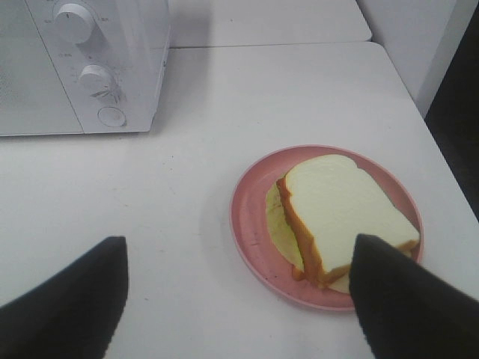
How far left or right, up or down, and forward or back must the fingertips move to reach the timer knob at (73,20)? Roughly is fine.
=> left by 164 millimeters, up by 73 millimeters and forward by 318 millimeters
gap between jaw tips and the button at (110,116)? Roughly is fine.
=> roughly 433 millimeters
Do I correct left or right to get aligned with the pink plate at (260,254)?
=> right
